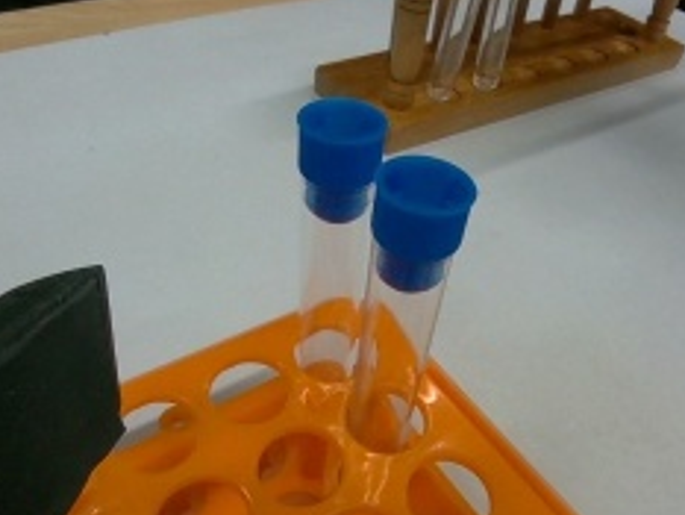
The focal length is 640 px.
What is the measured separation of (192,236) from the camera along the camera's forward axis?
0.257 metres

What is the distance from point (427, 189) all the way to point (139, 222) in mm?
185

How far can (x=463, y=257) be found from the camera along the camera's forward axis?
0.261m

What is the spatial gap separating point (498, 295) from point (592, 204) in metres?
0.085

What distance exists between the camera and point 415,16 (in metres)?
0.281

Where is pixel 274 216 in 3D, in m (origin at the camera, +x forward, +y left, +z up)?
(0.270, 0.028, 0.017)

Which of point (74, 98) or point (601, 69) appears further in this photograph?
point (601, 69)

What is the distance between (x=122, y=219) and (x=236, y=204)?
46 millimetres

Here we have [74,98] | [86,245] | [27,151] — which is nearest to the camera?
[86,245]

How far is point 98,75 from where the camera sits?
0.343 m

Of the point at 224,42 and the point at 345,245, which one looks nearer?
the point at 345,245

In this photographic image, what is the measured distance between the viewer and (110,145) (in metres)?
0.297

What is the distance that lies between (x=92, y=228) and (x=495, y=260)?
0.162 m

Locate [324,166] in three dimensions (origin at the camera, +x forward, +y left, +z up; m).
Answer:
(0.115, 0.003, 0.016)

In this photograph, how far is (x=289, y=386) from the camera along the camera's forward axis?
0.150 meters

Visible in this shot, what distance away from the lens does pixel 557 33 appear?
0.401 metres

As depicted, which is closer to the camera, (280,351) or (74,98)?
(280,351)

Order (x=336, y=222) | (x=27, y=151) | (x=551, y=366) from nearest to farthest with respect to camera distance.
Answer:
(x=336, y=222), (x=551, y=366), (x=27, y=151)

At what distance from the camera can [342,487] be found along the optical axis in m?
0.132

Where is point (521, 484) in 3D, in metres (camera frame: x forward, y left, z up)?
(0.135, -0.039, -0.049)

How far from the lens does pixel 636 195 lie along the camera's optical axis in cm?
30.4

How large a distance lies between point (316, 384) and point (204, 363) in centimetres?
2.7

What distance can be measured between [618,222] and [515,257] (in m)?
0.061
